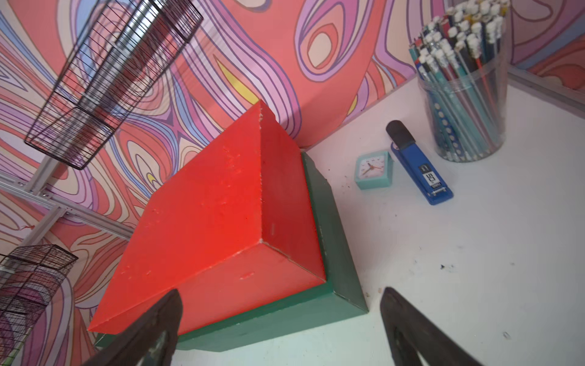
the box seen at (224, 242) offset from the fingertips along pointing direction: 0.097 m
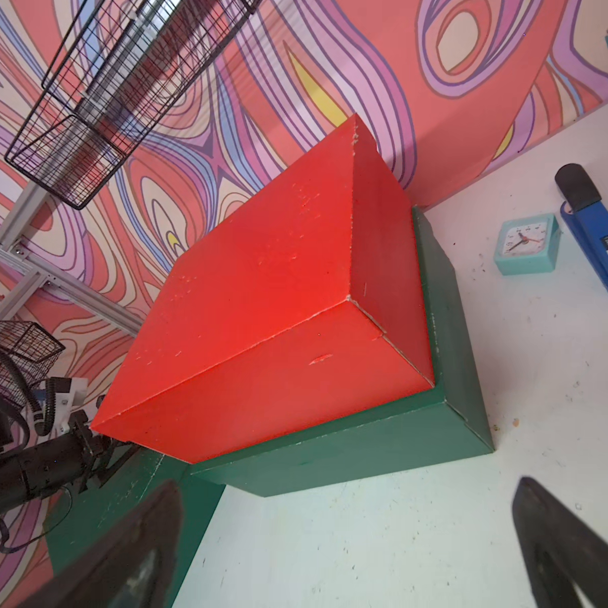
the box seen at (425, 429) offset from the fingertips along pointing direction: 0.156 m
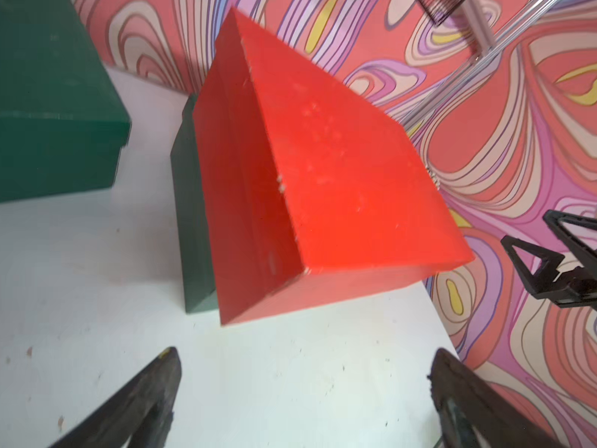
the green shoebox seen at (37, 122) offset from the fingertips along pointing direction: 0.160 m
